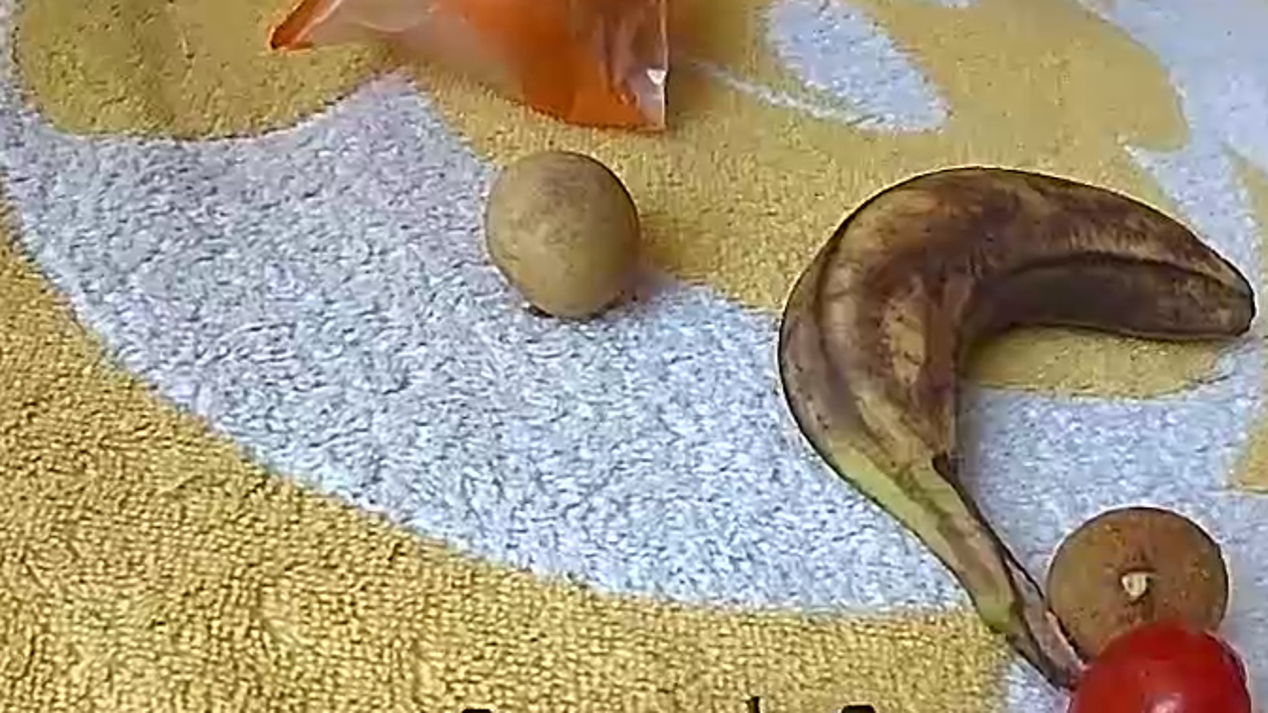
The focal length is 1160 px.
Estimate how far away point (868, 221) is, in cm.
19.6
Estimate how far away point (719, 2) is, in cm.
28.3
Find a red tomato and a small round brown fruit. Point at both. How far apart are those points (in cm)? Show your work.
Red tomato: pixel (1165, 712), depth ≈ 14.0 cm
Small round brown fruit: pixel (557, 208), depth ≈ 18.7 cm
Gap across the image ≈ 11.2 cm
Depth gap = 18.7 - 14.0 = 4.7 cm
Distance = √(gap across the image² + depth gap²) = √(11.2² + 4.7²) = 12.1 cm
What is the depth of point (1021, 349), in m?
0.22
